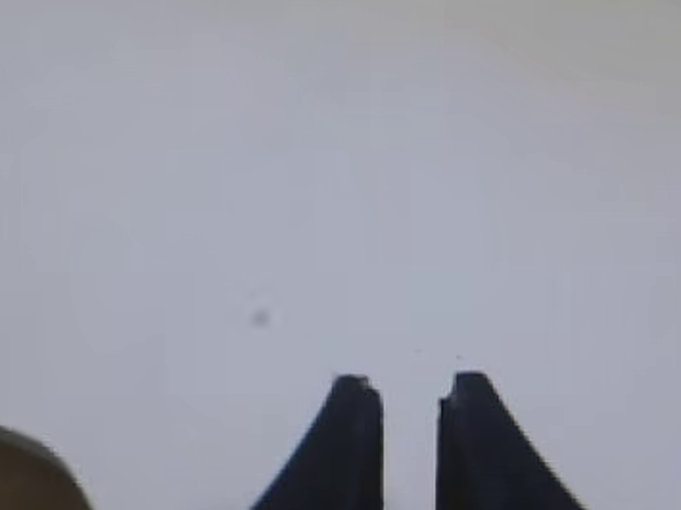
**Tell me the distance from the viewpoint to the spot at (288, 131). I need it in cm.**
Approximately 43.7 cm.

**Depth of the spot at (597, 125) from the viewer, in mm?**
434 mm or so.

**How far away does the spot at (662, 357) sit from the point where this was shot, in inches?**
14.3 in or so.

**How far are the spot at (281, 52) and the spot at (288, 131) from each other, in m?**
They're about 0.053 m apart.

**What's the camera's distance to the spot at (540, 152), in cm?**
The spot at (540, 152) sits about 42.5 cm away.

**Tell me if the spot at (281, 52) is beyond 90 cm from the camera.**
no

